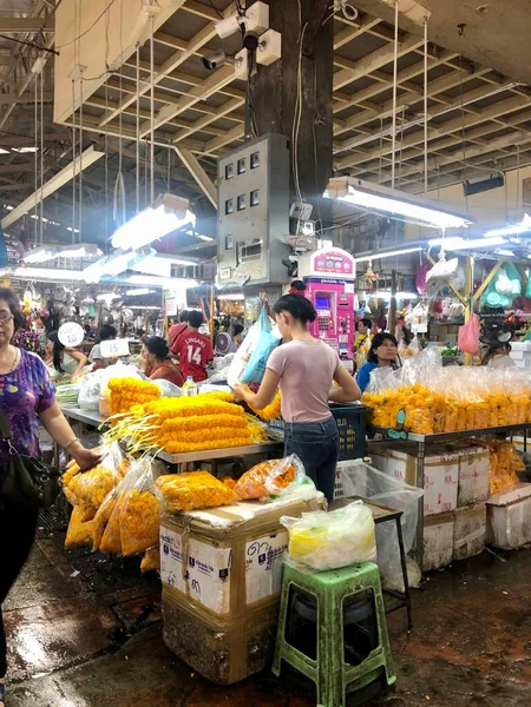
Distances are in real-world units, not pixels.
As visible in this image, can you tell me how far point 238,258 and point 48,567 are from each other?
3131 millimetres

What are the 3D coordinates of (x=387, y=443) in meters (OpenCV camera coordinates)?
(0.97, 0.72, 4.52)

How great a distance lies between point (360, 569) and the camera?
2.70 metres

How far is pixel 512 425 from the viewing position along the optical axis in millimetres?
4660

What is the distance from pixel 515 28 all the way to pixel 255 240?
10.9 feet

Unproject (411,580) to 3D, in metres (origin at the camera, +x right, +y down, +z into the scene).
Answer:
(1.00, 1.57, 3.91)

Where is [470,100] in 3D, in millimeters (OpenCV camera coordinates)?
(2704, -3342, 7484)

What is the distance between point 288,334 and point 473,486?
206 centimetres

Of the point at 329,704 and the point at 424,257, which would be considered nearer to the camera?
the point at 329,704

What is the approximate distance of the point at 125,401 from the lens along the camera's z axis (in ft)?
13.3

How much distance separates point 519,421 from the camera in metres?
4.77

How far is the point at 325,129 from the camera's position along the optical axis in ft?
18.5

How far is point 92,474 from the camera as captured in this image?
3.93 meters

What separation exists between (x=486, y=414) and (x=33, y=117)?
9173mm

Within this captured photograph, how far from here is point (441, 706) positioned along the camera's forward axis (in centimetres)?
266

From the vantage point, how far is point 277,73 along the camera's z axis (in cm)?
539

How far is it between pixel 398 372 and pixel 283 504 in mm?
2356

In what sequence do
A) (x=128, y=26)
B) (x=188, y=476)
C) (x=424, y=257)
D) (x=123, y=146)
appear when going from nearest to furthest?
(x=188, y=476) → (x=128, y=26) → (x=123, y=146) → (x=424, y=257)

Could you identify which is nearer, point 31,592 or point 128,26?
point 31,592

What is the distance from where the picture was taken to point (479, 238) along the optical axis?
273 inches

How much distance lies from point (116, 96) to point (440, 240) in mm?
4718

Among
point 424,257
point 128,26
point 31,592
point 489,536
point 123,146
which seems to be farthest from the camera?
point 424,257

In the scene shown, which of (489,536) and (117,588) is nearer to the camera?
(117,588)
